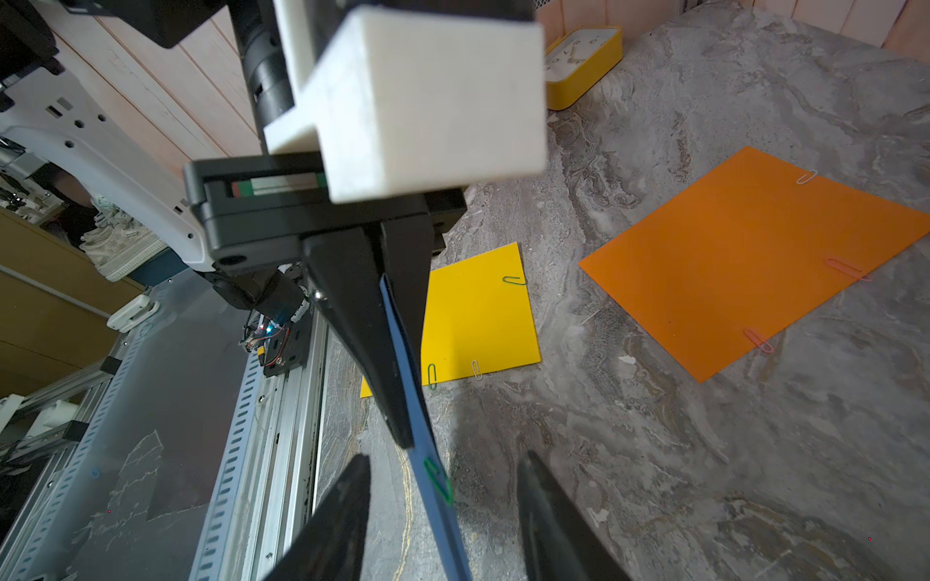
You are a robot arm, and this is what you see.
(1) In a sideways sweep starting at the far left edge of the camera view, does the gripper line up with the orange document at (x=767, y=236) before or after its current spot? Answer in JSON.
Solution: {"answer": "after"}
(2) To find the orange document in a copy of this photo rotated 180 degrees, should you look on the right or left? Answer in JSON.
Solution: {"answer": "left"}
